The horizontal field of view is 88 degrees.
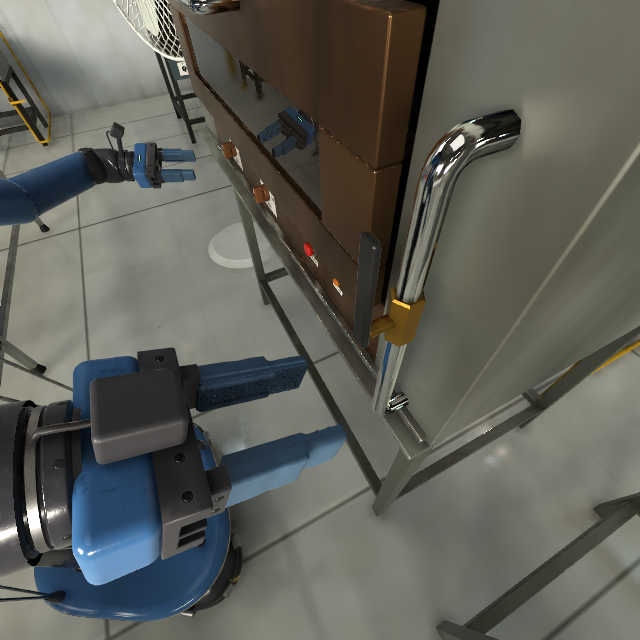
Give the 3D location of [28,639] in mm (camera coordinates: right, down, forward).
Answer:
(-920, 1008, 1045)

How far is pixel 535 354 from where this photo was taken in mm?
350

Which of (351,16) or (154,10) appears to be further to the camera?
(154,10)

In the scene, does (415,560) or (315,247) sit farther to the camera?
(415,560)

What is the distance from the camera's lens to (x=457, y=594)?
3.520 feet

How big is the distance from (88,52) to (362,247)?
4940 millimetres

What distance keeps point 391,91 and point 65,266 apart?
255.7 cm

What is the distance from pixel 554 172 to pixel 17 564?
30.4 cm

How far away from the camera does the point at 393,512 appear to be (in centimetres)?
122.2

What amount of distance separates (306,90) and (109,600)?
1.254m

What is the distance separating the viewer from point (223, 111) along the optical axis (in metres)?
0.706

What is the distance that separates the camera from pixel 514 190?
0.678ft

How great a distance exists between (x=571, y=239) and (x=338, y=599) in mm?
1307

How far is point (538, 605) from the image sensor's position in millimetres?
1049

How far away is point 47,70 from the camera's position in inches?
135.57

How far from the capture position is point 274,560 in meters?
1.147

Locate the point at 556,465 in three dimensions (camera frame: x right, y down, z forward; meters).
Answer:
(0.928, 0.571, 1.300)

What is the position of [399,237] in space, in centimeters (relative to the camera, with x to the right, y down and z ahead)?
(8.2, -8.5, 34.1)

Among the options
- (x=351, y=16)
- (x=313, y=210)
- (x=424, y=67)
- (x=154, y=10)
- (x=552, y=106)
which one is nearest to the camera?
(x=552, y=106)

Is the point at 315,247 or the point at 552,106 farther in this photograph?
the point at 315,247

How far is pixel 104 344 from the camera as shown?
1.745 metres

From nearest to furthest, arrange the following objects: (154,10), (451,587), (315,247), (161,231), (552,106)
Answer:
(552,106) < (315,247) < (451,587) < (154,10) < (161,231)

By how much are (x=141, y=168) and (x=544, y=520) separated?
167.9 cm
